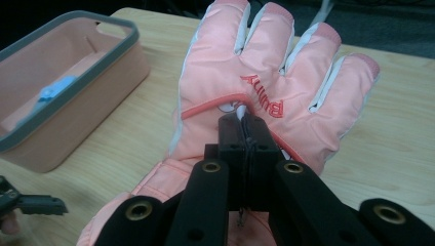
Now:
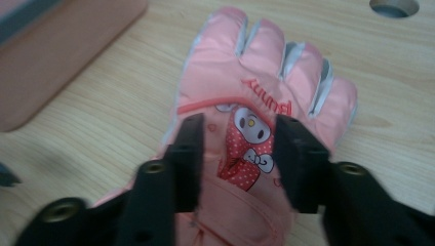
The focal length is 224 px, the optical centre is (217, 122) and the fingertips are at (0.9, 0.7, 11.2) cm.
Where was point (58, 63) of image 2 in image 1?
[86, 120]
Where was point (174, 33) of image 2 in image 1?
[170, 93]
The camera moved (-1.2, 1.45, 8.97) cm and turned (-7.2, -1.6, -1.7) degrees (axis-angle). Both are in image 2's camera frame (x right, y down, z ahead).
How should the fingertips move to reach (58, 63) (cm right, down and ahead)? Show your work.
Same point in image 1: (86, 120)
Lens distortion: small
Without the rotation = (86, 120) rotated by (7.2, 1.6, 1.7) degrees = (94, 88)
Disparity in x = 94 − 58 = 36 px
Pixels from centre = 94 − 217 = -123 px
Depth = (focal length × move right − pixels from centre × move ahead) ÷ disparity = (224 × (-1.2) − (-123) × 8.97) ÷ 36 = (-268.8 − (-1103.31)) ÷ 36 = 834.51 ÷ 36 = 23.2 cm
Right of the camera ≈ -16.6 cm
Down from the camera ≈ -6.2 cm
Offset = (right, down, depth) − fingertips = (-16.6, -6.2, 23.2) − (0.9, 0.7, 11.2) = (-17.5, -6.9, 12.0) cm
Would closing now pinch that exact spot? no
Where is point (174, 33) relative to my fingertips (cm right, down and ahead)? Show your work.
Same point in image 1: (170, 93)
Lens distortion: small
Without the rotation = (170, 93) rotated by (7.2, 1.6, 1.7) degrees = (177, 63)
Disparity in y = 63 − 33 = 30 px
Pixels from centre = 63 − 122 = -59 px
Depth = (focal length × move down − pixels from centre × move ahead) ÷ disparity = (224 × 1.45 − (-59) × 8.97) ÷ 30 = (324.8 − (-529.23)) ÷ 30 = 854.03 ÷ 30 = 28.5 cm
Right of the camera ≈ -5.4 cm
Down from the camera ≈ -11.5 cm
Offset = (right, down, depth) − fingertips = (-5.4, -11.5, 28.5) − (0.9, 0.7, 11.2) = (-6.3, -12.2, 17.3) cm
Would closing now pinch that exact spot? no
